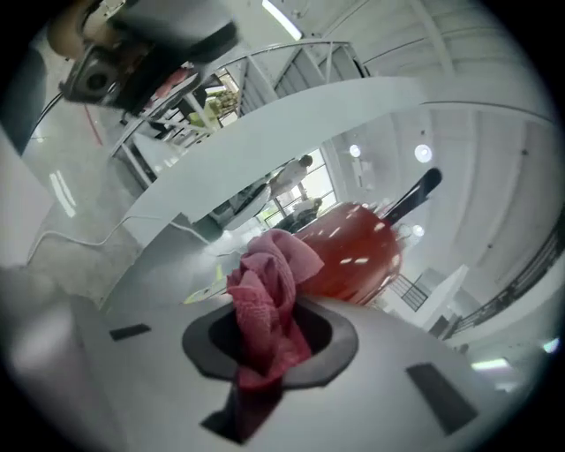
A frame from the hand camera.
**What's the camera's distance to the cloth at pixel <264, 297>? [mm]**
Somewhere near 80 millimeters.

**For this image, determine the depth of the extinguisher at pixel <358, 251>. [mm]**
About 108 millimeters.

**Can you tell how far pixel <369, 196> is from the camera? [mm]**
That's 5074 millimeters.

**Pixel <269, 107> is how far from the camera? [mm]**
Close to 422 millimeters.

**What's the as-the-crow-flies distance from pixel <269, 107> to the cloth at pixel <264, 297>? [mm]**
About 614 millimeters.

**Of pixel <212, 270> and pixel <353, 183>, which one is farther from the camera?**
It would be pixel <353, 183>.

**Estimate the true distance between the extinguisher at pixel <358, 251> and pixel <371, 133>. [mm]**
I get 5524 millimeters.

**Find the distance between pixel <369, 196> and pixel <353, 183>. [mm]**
Around 911 millimeters, point to point.

